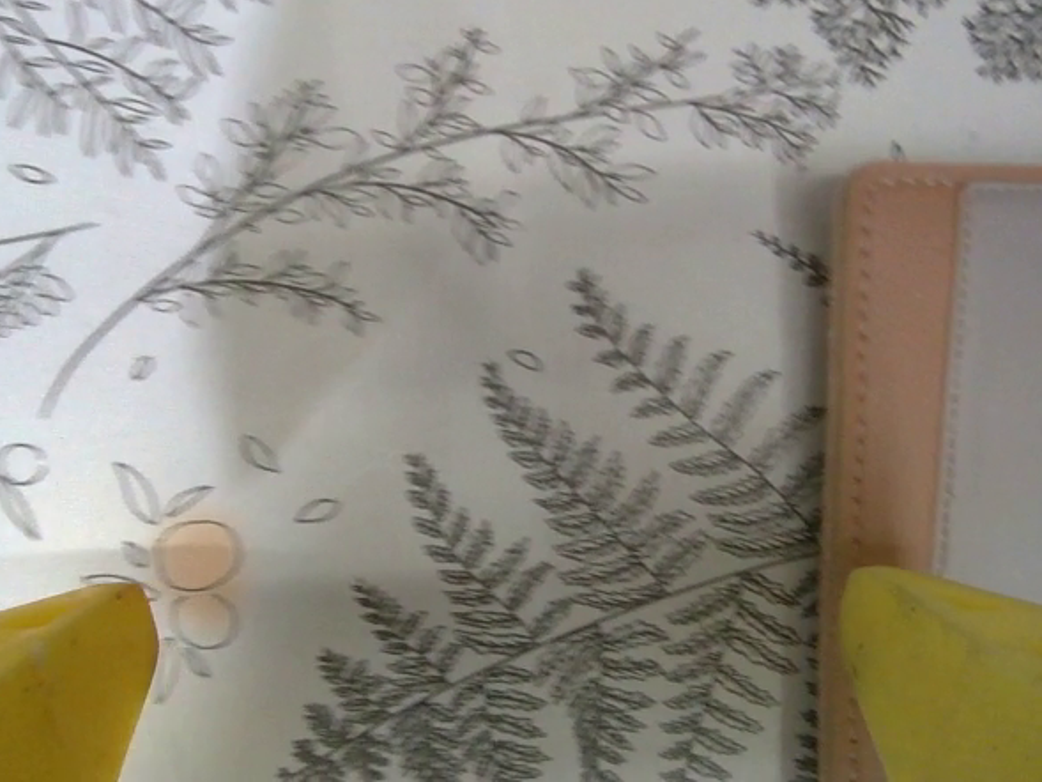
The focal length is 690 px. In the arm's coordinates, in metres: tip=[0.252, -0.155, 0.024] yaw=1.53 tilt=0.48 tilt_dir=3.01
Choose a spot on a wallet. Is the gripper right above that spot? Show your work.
Wallet: at (933, 444)
Where the gripper would land: (491, 585)
Error right in the image ≈ 0.069 m
Error up in the image ≈ 0.021 m
Image right, in the arm's axes = (cos(yaw), sin(yaw)) = (cos(1.53), sin(1.53)) = (0.041, 0.999)
Image up, in the arm's axes = (-sin(yaw), cos(yaw)) = (-0.999, 0.041)
Move = error right * image right + error up * image up = 0.069 * (0.041, 0.999) + 0.021 * (-0.999, 0.041) = (-0.018, 0.070) m
New position = tip + move = (0.252, -0.155) + (-0.018, 0.070) = (0.234, -0.085) m
Distance to move = sqrt((-0.018)^2 + 0.070^2) = 0.072 m
Lined up (within 0.02 m)? 0.072 >= 0.02, so no
